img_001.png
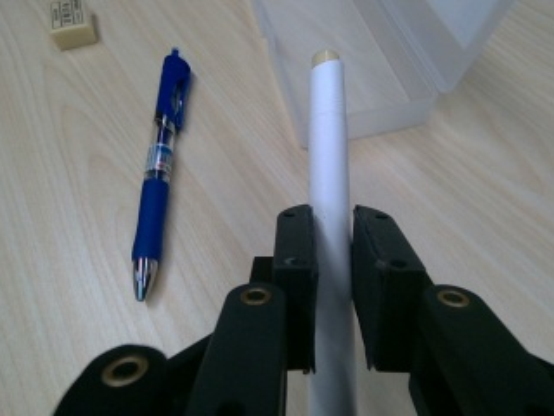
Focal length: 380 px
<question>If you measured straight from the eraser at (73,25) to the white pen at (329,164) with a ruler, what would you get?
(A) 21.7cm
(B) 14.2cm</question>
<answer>A</answer>
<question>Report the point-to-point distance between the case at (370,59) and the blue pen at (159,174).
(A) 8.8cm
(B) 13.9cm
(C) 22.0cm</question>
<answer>B</answer>
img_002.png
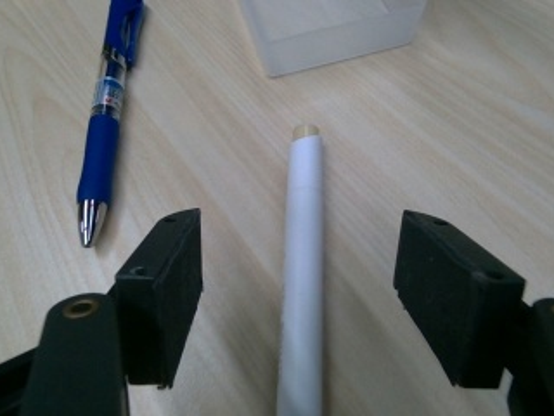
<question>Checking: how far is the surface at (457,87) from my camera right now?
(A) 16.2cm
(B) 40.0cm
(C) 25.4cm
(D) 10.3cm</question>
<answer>A</answer>
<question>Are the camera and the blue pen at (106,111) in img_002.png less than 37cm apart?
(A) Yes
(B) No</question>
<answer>A</answer>
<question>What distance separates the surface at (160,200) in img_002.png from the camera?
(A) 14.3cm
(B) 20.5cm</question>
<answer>A</answer>
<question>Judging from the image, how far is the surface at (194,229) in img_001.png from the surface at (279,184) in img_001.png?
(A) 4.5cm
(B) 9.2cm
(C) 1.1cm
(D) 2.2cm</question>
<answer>A</answer>
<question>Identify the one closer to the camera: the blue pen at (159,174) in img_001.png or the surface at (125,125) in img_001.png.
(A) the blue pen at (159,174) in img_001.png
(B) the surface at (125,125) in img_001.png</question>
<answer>A</answer>
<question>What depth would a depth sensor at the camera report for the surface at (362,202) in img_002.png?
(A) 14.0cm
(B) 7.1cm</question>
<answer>A</answer>
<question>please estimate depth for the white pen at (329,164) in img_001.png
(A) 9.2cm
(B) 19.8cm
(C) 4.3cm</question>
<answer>A</answer>
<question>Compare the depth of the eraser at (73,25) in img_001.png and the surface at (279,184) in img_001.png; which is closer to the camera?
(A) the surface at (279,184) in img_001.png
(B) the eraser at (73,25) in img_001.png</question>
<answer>A</answer>
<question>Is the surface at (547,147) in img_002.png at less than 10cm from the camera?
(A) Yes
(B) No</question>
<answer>B</answer>
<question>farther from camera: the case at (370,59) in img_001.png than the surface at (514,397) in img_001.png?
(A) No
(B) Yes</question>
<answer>B</answer>
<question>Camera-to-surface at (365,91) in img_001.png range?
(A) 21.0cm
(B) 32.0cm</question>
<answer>A</answer>
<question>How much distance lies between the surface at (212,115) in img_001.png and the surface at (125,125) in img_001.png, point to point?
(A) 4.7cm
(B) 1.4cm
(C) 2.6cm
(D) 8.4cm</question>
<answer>A</answer>
